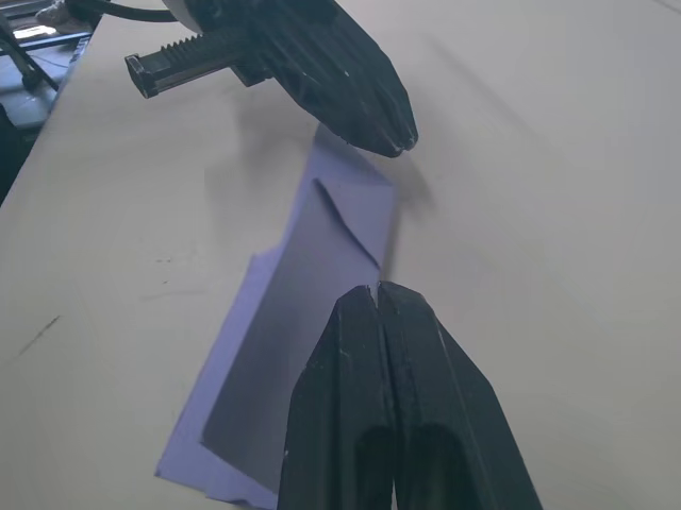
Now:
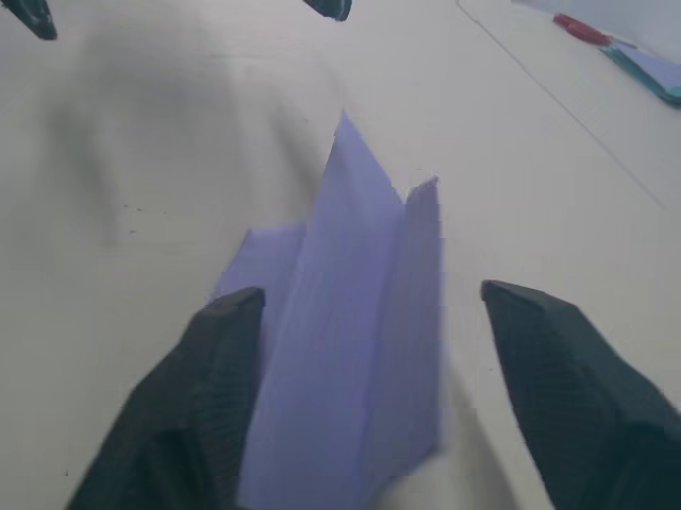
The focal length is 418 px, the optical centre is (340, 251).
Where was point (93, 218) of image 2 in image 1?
[162, 269]
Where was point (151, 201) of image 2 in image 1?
[204, 241]
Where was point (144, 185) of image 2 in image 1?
[196, 229]
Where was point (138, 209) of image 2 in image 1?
[195, 252]
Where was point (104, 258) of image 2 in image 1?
[175, 301]
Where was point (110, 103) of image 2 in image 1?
[161, 165]
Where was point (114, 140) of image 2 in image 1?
[169, 197]
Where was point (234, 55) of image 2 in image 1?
hidden
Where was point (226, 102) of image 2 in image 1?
[254, 127]
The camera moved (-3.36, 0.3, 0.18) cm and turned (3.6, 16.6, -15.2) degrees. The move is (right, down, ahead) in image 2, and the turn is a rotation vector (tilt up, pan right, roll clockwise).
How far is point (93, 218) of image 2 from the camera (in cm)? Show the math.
Same point in image 1: (162, 269)
Lens distortion: small
Without the rotation = (162, 269) rotated by (-3.6, -16.6, 15.2) degrees = (-7, 226)
Disparity in x = -7 − 93 = -100 px
Pixels from centre = -7 − 340 = -347 px
Depth = (focal length × move right − pixels from centre × move ahead) ÷ disparity = (418 × (-3.36) − (-347) × 0.18) ÷ (-100) = (-1404.48 − (-62.46)) ÷ (-100) = -1342.02 ÷ (-100) = 13.4 cm
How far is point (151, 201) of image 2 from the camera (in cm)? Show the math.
Same point in image 1: (204, 241)
Lens distortion: small
Without the rotation = (204, 241) rotated by (-3.6, -16.6, 15.2) degrees = (59, 209)
Disparity in x = 59 − 151 = -92 px
Pixels from centre = 59 − 340 = -281 px
Depth = (focal length × move right − pixels from centre × move ahead) ÷ disparity = (418 × (-3.36) − (-281) × 0.18) ÷ (-92) = (-1404.48 − (-50.58)) ÷ (-92) = -1353.9 ÷ (-92) = 14.7 cm
